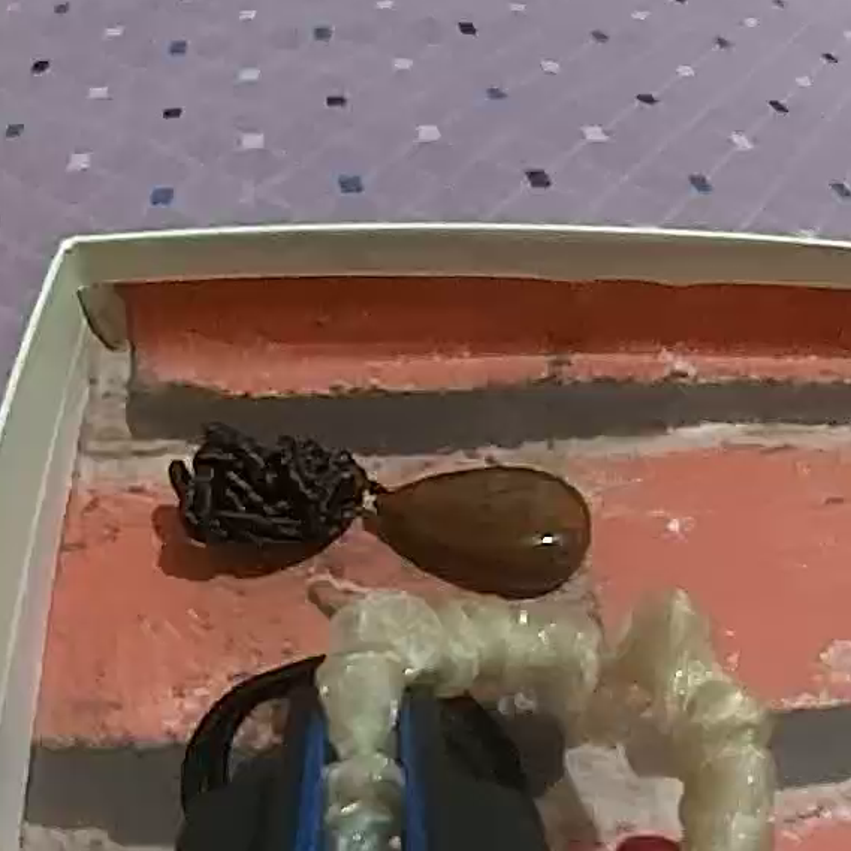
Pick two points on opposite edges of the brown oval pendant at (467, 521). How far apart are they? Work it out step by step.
Physical size ≈ 4.0 cm
Edge pixels: (375, 501), (587, 548)
Size in pixels = √((587 − 375)² + (548 − 501)²) = 217 px
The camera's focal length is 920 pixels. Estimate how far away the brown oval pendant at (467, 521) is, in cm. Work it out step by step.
Distance = focal length × physical size / size in pixels = 920 × 4.0 / 217 = 17.0 cm
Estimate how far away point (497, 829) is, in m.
0.088
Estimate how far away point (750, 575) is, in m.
0.168
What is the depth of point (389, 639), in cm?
12.6
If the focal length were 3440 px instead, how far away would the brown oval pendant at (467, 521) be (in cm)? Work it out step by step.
Distance = focal length × physical size / size in pixels = 3440 × 4.0 / 217 = 63.4 cm
